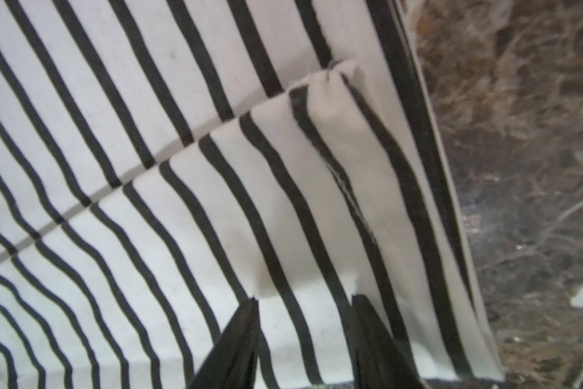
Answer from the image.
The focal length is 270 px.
To point the jaws dead-on at the cloth seen at (150,179), how much should they move horizontally and vertically in the gripper's own frame? In centimetres, please. Leave out the unit. Positive means left and down. Answer: +6, -3
